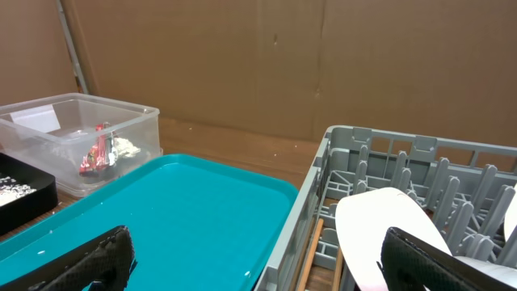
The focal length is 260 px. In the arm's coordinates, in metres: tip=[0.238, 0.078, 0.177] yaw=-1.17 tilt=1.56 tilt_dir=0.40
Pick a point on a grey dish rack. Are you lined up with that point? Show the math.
Grey dish rack: at (481, 186)
Going straight down, the gripper lands: below the picture
Offset right in the picture ~ 0.315 m
Offset up in the picture ~ 0.234 m
Picture right, in the arm's axes = (cos(yaw), sin(yaw)) = (cos(-1.17), sin(-1.17)) = (0.390, -0.921)
Picture up, in the arm's axes = (-sin(yaw), cos(yaw)) = (0.921, 0.390)
Move = offset right * picture right + offset up * picture up = 0.315 * (0.390, -0.921) + 0.234 * (0.921, 0.390) = (0.338, -0.199) m
New position = tip + move = (0.238, 0.078) + (0.338, -0.199) = (0.576, -0.121) m
Length of the move = sqrt(0.338**2 + (-0.199)**2) = 0.392 m
Lined up (within 0.02 m)? 0.392 >= 0.02, so no
